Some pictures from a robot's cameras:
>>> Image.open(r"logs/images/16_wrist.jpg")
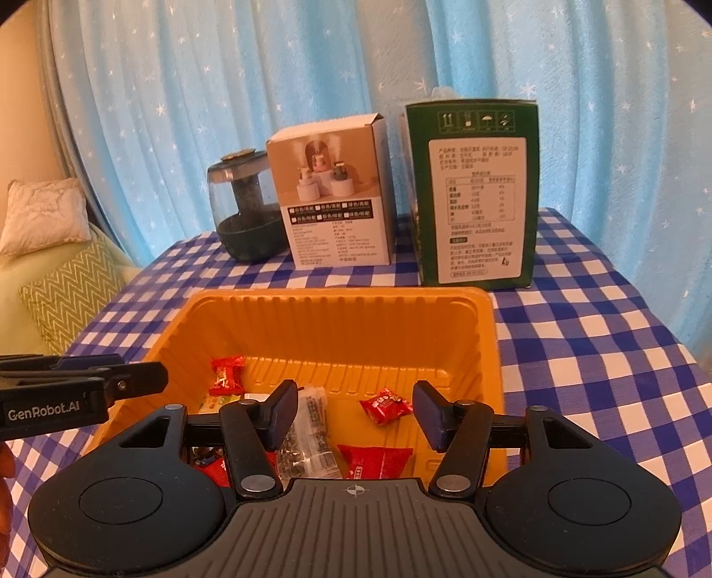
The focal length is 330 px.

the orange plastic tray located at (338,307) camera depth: 26.5 centimetres
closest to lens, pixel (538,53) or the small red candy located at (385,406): The small red candy located at (385,406)
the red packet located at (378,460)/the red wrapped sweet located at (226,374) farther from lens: The red wrapped sweet
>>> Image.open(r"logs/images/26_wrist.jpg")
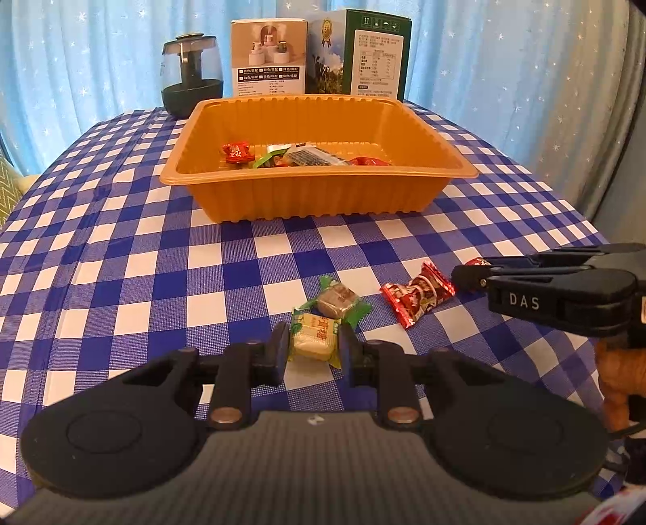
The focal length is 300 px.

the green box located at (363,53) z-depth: 40.2 centimetres
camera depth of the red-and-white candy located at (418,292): 19.8 centimetres
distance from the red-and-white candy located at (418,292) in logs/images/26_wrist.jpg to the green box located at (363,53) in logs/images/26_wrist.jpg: 40.7 centimetres
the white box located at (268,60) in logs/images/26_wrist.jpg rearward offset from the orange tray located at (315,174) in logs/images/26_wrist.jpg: 23.1 centimetres
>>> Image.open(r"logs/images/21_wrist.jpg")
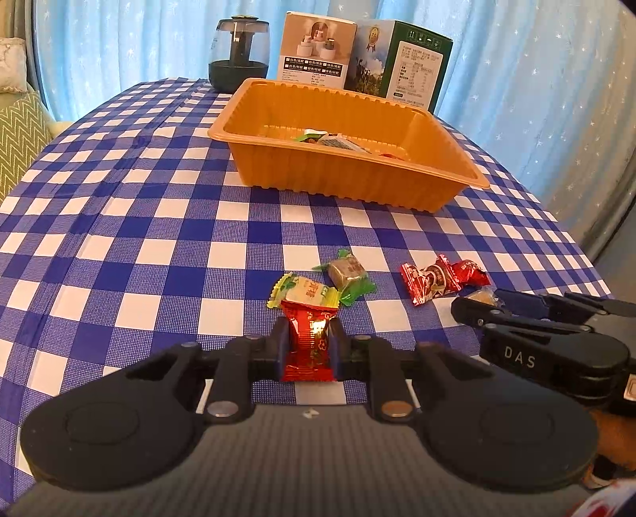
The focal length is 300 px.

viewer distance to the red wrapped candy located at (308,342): 14.5 centimetres
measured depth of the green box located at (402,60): 41.3 centimetres
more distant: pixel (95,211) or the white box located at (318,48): The white box located at (318,48)
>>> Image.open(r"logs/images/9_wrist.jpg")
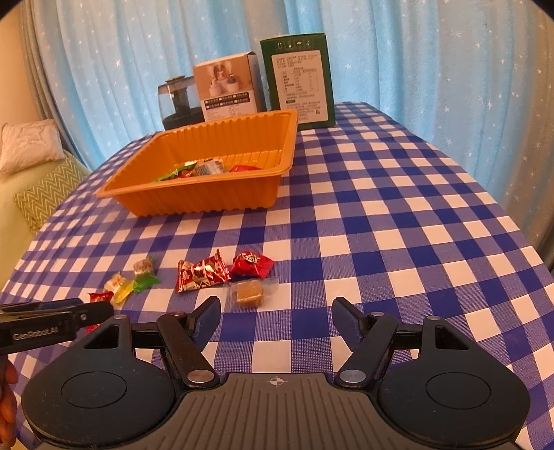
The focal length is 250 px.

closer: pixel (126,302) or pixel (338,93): Pixel (126,302)
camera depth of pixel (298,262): 23.6 centimetres
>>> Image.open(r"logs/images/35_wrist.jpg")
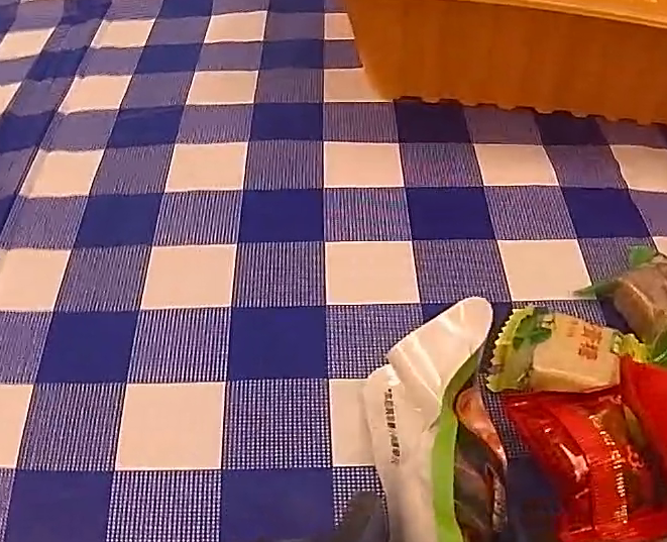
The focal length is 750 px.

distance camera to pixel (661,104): 27.9 centimetres
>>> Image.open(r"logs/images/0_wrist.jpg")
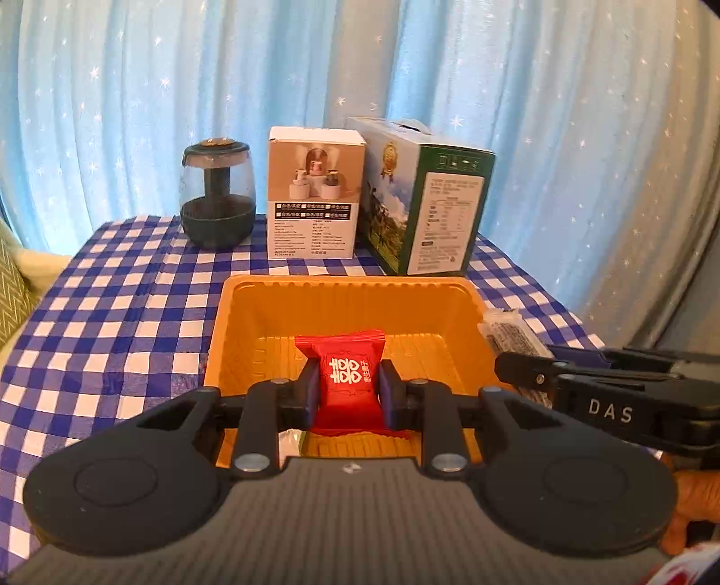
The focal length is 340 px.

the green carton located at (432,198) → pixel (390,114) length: 40.5 centimetres
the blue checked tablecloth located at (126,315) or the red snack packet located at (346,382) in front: The red snack packet
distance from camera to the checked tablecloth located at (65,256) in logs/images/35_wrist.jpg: 23.7 centimetres
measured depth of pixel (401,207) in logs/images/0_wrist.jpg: 43.1 centimetres
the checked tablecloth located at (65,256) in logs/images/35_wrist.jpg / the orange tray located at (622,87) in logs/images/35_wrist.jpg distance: 21.4 centimetres
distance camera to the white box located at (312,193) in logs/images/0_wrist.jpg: 45.7 centimetres
